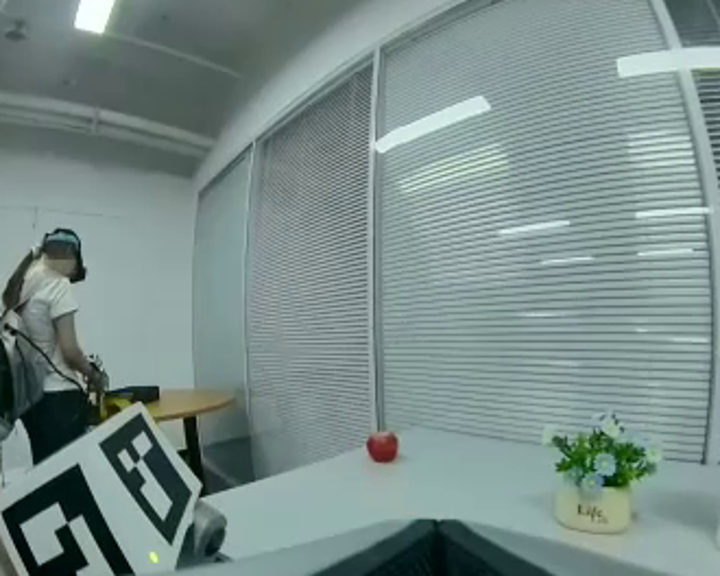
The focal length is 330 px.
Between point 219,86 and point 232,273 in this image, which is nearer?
point 232,273

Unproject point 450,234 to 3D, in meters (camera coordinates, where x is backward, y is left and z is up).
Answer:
(-1.105, -0.301, 0.189)

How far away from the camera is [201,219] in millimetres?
2957

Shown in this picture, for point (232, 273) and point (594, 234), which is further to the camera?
point (232, 273)

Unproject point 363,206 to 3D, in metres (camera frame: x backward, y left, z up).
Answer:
(-1.437, -0.008, 0.349)

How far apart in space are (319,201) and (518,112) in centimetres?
99.2

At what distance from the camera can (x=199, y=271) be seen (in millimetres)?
2848

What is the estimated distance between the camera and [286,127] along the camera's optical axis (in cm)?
204.5

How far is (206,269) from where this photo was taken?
2.73 meters

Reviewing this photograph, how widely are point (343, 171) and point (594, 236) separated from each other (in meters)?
1.14

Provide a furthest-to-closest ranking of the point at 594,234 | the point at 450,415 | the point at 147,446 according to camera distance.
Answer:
the point at 450,415 → the point at 594,234 → the point at 147,446

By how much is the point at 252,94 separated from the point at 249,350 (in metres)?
1.95

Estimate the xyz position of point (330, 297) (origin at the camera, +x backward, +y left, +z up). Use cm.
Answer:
(-152.1, 13.4, -4.3)

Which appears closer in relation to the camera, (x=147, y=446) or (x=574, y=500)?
(x=147, y=446)

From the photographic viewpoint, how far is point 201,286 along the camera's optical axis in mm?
2766

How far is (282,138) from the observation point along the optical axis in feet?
6.75

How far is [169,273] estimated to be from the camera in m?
2.92

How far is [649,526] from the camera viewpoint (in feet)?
0.98

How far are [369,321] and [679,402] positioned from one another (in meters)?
1.07

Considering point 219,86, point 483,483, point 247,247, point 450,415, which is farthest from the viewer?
point 219,86

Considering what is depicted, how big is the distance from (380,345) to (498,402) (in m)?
0.53

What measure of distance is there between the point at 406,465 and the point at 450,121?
1.17 metres

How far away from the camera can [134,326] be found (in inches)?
105.31
